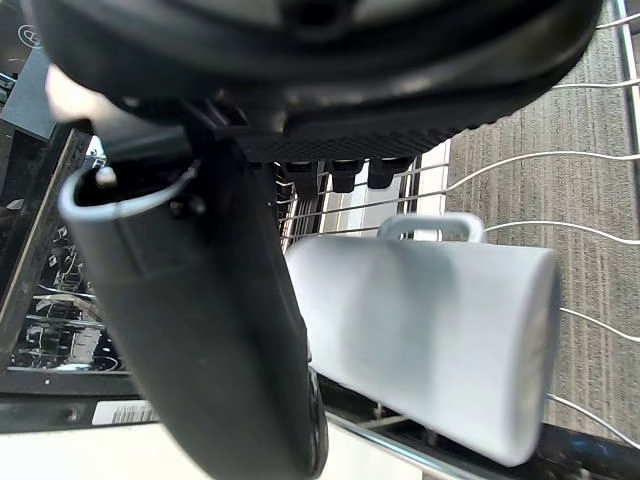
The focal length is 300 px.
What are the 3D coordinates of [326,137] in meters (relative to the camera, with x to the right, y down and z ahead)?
(0.000, -0.023, 0.065)

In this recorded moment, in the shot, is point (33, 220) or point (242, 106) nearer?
point (242, 106)

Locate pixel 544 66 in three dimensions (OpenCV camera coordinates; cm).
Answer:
(3.6, -2.9, 4.8)

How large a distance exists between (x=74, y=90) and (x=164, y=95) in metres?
0.01

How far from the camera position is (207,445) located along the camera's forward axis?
0.206 ft

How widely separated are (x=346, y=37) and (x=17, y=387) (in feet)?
0.88

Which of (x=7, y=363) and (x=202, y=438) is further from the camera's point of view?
(x=7, y=363)

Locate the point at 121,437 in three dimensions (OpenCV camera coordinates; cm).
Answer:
(-14.6, 13.8, 21.6)

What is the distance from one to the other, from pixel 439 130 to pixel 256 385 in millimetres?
67

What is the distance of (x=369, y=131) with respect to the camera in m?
0.06

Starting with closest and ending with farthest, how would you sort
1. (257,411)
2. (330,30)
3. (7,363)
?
(330,30) → (257,411) → (7,363)

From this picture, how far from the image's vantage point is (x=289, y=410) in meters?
0.07

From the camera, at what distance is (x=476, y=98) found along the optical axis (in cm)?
5.3

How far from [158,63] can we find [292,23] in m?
0.02

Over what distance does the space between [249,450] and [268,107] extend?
7.2cm

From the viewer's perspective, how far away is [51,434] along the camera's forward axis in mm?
190

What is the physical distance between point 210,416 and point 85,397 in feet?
0.71

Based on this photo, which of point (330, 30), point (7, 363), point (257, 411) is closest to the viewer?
point (330, 30)

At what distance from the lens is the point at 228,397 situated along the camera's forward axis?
2.37 inches

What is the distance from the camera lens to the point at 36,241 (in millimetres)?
196

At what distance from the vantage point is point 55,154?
19.8 centimetres

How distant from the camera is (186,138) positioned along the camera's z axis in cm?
5.0
